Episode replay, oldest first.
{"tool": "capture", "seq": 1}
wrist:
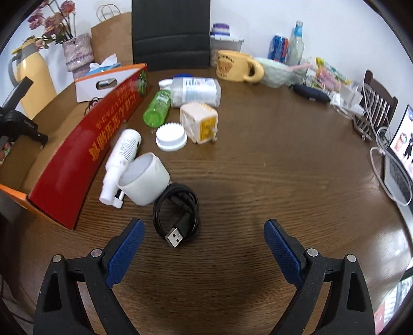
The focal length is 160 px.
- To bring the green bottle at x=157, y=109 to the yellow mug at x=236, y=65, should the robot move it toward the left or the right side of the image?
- right
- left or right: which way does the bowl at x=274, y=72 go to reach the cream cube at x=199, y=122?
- left
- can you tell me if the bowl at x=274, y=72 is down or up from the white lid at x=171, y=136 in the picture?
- up
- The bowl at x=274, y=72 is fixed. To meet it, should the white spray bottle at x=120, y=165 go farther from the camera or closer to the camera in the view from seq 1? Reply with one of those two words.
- farther
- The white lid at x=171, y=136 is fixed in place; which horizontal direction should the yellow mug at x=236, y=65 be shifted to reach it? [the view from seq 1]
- left
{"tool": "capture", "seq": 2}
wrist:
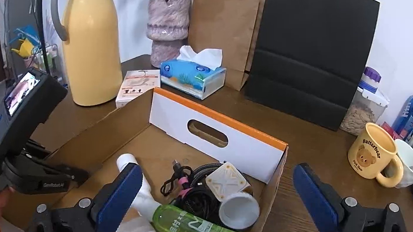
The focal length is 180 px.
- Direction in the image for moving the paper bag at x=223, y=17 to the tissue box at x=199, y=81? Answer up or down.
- down
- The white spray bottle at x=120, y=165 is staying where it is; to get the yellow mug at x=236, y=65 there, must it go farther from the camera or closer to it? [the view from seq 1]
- closer
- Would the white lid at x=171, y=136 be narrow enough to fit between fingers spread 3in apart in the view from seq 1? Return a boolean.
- true
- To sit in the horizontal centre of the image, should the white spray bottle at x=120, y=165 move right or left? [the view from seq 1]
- right
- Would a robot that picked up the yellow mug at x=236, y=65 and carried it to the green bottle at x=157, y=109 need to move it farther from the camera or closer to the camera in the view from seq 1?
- closer
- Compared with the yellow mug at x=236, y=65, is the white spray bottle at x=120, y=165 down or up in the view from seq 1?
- down
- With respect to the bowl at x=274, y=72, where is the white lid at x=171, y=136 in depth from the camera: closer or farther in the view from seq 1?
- closer
